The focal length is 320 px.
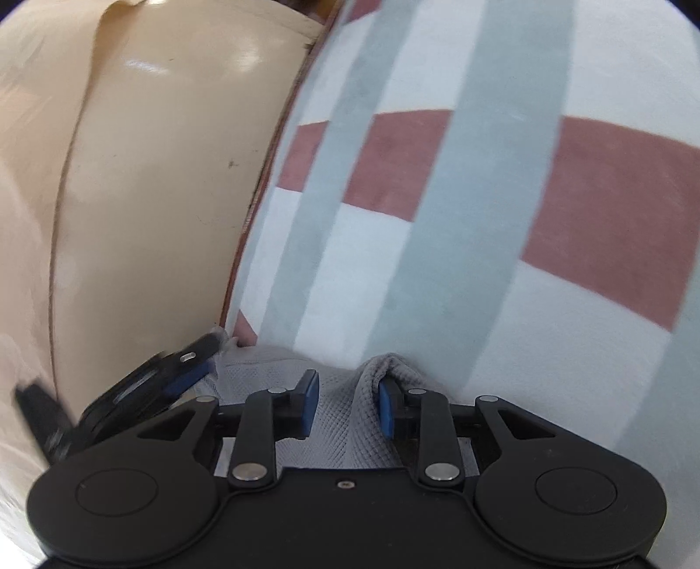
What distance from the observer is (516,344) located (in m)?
0.111

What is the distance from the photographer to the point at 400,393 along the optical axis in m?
0.104

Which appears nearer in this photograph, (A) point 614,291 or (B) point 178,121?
(A) point 614,291

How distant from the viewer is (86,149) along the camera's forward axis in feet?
0.685

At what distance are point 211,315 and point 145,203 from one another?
0.141 meters

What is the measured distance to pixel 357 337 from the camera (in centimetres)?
18.3

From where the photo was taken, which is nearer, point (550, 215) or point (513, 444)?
point (513, 444)

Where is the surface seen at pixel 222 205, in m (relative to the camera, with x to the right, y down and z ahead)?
(-0.125, -0.098, 0.306)

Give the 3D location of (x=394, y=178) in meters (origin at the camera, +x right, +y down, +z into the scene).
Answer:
(0.028, -0.072, 0.178)

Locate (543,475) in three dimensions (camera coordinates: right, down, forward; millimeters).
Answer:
(39, 35, 50)

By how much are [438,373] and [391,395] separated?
35mm

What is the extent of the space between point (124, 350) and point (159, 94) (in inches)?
10.53

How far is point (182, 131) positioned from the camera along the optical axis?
25.7 centimetres

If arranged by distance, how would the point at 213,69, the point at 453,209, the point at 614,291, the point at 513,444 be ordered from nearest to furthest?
the point at 513,444 < the point at 614,291 < the point at 453,209 < the point at 213,69

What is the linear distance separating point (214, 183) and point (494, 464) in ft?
1.067

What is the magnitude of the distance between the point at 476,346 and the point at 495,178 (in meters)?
0.076

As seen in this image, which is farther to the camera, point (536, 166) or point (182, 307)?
point (182, 307)

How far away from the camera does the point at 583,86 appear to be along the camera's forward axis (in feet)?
0.301

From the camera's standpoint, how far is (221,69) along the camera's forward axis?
0.821 feet

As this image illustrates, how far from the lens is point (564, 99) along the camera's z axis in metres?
0.100

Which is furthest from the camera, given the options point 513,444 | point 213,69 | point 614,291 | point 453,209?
point 213,69

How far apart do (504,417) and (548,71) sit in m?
0.155

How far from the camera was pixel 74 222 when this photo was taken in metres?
0.225
